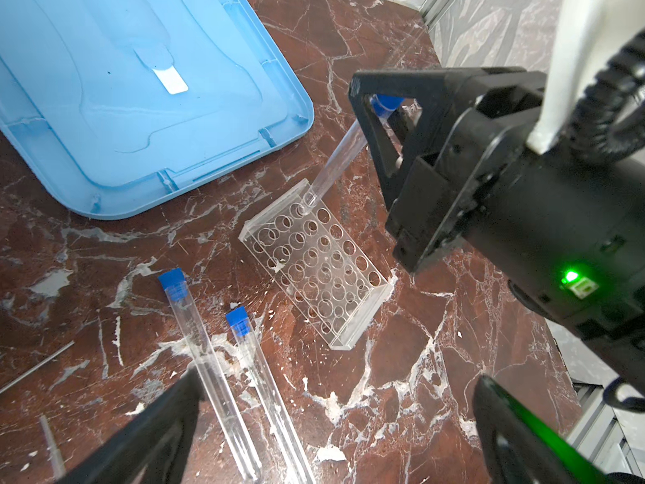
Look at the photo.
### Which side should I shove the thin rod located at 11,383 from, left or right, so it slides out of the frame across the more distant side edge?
Left

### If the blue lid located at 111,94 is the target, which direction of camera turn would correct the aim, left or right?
Left

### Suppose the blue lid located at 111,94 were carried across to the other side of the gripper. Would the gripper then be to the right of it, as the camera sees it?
No

